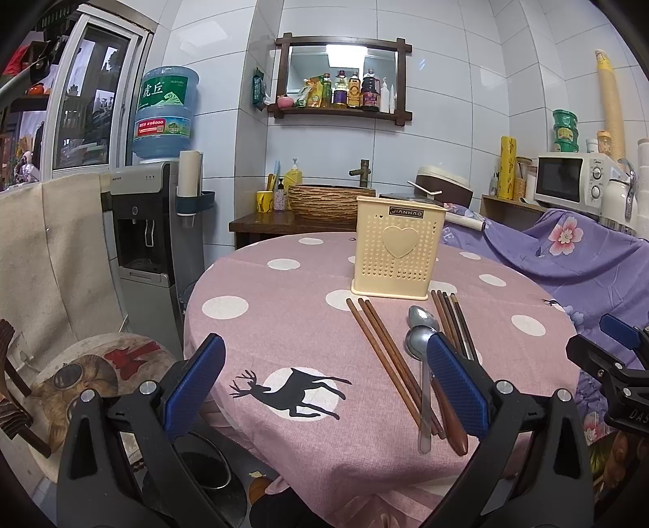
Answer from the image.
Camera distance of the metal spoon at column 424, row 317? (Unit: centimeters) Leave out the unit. 30.4
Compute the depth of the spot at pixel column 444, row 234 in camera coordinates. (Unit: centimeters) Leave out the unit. 91.2
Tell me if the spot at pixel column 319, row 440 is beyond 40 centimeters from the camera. no
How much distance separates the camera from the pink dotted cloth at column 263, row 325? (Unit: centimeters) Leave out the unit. 31.1
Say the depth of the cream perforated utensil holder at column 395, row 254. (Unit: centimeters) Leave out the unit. 37.8
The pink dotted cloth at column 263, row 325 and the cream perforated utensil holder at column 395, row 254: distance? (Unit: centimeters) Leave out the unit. 22.2
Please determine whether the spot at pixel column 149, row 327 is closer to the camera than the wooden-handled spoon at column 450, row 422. no
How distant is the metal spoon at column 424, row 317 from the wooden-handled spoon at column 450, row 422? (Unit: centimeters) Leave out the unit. 15.6
